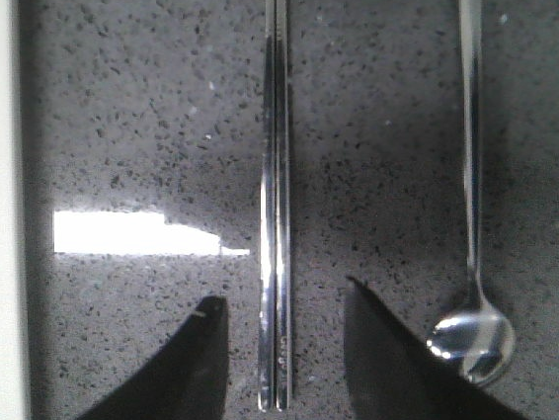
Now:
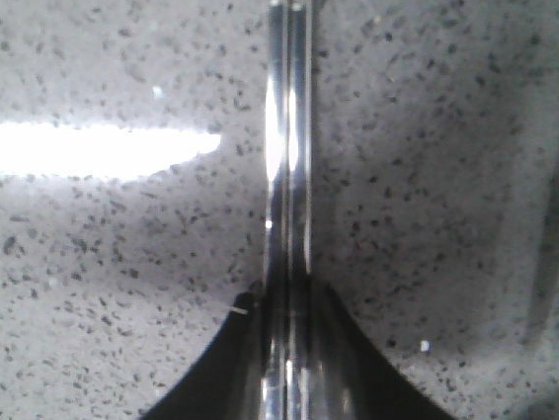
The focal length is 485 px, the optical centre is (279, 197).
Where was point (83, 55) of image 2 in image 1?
[170, 65]
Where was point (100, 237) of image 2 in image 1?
[171, 175]
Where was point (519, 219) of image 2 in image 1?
[426, 159]
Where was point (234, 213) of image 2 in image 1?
[253, 159]
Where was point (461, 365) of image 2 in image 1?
[402, 263]
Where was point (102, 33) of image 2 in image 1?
[182, 53]
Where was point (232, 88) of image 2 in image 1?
[253, 82]
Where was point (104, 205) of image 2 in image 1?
[175, 154]
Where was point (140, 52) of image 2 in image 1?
[202, 63]
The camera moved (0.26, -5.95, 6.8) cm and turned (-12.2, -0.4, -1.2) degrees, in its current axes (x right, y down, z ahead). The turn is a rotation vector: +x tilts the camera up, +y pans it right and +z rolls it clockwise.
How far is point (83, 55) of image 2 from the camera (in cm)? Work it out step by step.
Same point in image 1: (170, 65)
Lens distortion: small
With the camera's turn undone = (170, 65) rotated by (12.2, 0.4, 1.2) degrees = (168, -57)
Disparity in y = -57 - 55 = -112 px
Pixels from centre = -57 - 197 = -254 px
Depth = (focal length * move down - pixels from centre * move ahead) / disparity = (485 * (-5.95) - (-254) * 6.8) / (-112) = (-2885.75 - (-1727.2)) / (-112) = -1158.55 / (-112) = 10.3 cm
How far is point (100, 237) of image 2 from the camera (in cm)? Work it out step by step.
Same point in image 1: (171, 175)
Lens distortion: small
With the camera's turn undone = (171, 175) rotated by (12.2, 0.4, 1.2) degrees = (173, 67)
Disparity in y = 67 - 237 = -170 px
Pixels from centre = 67 - 197 = -130 px
Depth = (focal length * move down - pixels from centre * move ahead) / disparity = (485 * (-5.95) - (-130) * 6.8) / (-170) = (-2885.75 - (-884)) / (-170) = -2001.75 / (-170) = 11.8 cm
